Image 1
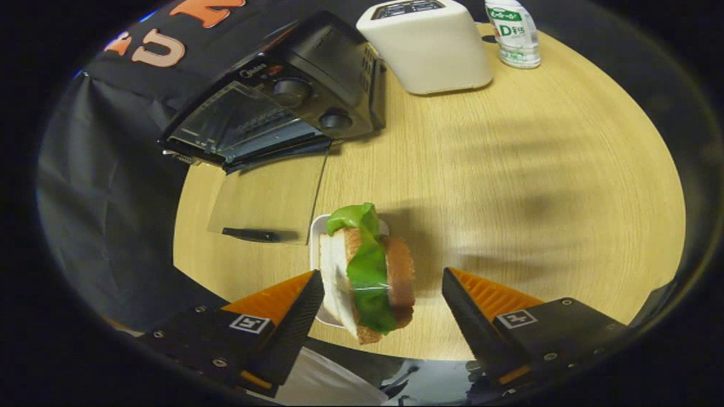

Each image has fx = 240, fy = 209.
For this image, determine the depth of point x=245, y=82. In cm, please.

18.1

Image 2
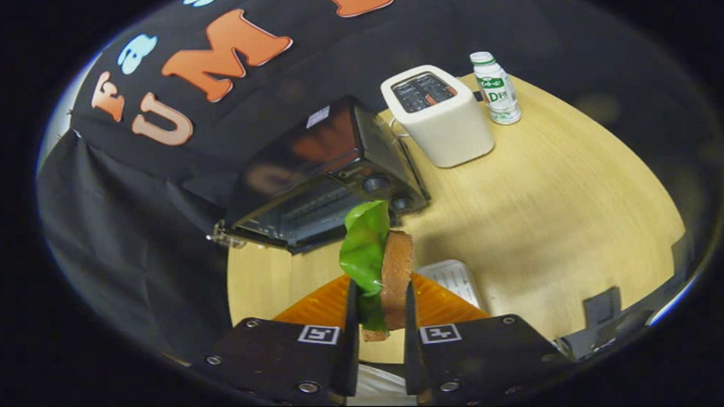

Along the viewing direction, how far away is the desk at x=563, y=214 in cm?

24.8

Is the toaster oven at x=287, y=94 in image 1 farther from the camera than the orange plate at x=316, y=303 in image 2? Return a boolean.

true

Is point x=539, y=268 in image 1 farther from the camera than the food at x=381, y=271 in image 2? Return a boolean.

true

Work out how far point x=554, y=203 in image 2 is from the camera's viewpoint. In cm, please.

26.3

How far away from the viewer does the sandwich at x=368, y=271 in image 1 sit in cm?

13.0

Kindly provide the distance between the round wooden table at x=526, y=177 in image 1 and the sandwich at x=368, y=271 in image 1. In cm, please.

19.0

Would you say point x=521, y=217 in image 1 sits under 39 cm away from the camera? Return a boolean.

true

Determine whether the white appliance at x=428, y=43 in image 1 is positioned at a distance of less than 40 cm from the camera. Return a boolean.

true

